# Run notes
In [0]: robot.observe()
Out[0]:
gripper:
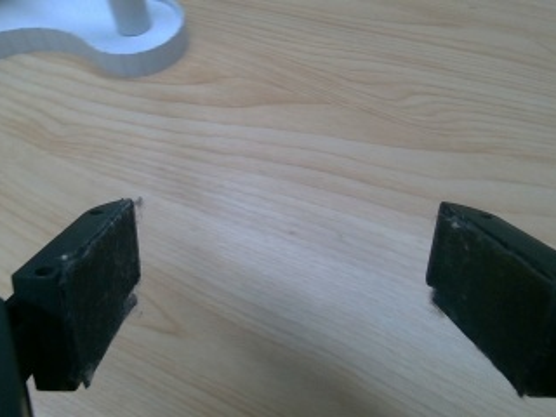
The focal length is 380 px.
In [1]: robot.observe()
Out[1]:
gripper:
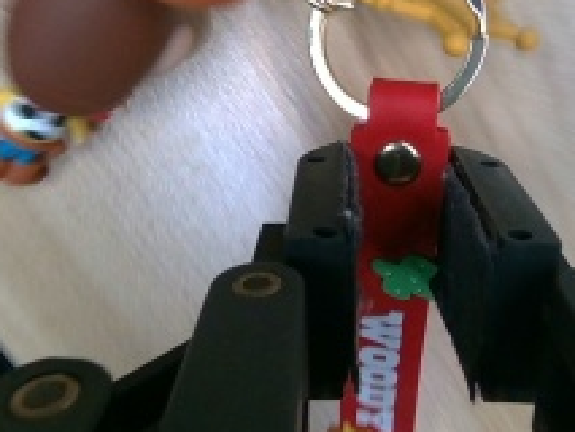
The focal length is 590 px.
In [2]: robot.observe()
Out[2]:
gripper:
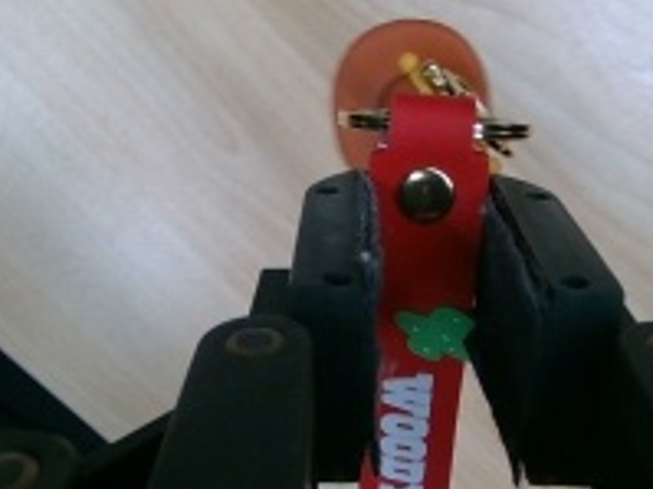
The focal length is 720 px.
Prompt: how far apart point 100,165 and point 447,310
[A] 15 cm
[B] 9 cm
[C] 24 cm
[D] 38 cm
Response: C

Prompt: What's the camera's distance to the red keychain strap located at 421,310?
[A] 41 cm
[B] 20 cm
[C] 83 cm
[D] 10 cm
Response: D

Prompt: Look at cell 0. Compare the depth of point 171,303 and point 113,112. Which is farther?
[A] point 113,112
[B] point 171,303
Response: A

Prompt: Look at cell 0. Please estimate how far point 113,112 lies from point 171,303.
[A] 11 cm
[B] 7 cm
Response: A

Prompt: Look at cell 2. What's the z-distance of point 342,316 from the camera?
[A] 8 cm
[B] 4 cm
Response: A

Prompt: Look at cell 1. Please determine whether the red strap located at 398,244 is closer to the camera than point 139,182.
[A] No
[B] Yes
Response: B

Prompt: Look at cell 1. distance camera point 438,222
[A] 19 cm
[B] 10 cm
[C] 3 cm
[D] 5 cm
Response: B

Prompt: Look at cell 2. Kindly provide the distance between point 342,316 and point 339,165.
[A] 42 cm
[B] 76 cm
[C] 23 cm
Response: C

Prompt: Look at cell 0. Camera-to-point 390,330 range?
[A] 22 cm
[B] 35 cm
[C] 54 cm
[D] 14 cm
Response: D

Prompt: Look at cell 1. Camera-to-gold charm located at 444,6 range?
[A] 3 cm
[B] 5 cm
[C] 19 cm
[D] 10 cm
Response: D

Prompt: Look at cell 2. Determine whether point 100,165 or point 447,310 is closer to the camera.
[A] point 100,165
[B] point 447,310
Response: B

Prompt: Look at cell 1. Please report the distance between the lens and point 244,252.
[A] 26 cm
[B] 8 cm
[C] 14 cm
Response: C

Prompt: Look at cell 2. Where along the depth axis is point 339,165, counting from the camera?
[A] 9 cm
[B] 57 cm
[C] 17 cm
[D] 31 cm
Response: D

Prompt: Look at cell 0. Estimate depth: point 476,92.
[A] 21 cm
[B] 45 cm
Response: A

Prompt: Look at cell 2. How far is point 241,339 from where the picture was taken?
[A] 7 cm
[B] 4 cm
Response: A

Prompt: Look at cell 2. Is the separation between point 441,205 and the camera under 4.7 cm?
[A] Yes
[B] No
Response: B

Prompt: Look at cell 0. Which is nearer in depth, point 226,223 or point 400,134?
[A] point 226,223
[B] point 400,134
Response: A

